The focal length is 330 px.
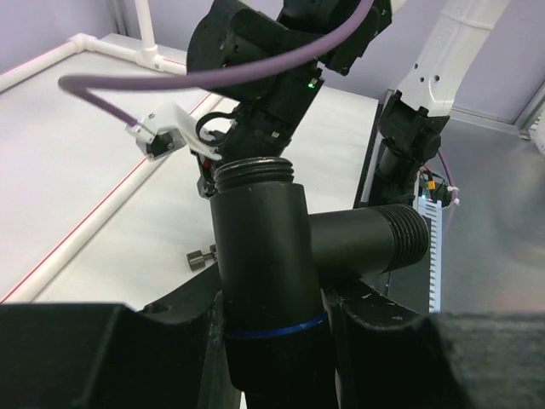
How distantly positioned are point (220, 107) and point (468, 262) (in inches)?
20.55

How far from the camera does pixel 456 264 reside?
0.468 m

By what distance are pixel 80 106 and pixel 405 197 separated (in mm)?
622

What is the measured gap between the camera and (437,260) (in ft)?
1.537

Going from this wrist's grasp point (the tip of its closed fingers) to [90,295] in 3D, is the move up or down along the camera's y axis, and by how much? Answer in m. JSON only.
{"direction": "down", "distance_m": 0.088}

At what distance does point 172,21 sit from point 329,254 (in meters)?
0.940

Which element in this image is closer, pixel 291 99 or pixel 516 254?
pixel 291 99

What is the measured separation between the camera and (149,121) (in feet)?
0.981

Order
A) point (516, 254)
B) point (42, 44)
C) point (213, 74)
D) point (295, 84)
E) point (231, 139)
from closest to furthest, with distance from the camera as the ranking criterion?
1. point (213, 74)
2. point (295, 84)
3. point (231, 139)
4. point (516, 254)
5. point (42, 44)

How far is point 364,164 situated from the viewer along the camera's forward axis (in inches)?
23.77

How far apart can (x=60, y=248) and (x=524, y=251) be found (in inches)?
25.41

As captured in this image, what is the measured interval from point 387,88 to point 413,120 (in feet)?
1.209

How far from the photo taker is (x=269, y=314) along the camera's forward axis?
70 millimetres

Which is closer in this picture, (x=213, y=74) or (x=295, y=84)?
(x=213, y=74)

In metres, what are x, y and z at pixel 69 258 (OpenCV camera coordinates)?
(-0.261, 0.067, 0.415)

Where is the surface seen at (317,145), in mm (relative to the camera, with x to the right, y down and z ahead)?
(76, -112, 625)

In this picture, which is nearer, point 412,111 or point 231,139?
point 231,139

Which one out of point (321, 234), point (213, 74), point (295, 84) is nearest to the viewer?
point (321, 234)

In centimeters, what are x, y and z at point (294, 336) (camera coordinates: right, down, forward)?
(0.2, 1.8, 4.4)

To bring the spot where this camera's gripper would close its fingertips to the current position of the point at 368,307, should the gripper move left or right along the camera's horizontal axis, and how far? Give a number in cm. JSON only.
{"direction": "right", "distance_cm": 1.9}

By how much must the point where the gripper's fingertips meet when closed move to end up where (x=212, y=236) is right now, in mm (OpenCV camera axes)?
(-91, 25, 315)

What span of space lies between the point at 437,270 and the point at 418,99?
9.26 inches

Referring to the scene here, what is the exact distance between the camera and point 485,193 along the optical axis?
57.3cm

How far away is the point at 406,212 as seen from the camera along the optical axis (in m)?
0.102

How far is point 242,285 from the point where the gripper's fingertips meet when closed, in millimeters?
76

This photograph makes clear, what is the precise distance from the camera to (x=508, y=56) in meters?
0.651

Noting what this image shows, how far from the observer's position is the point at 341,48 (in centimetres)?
26.5
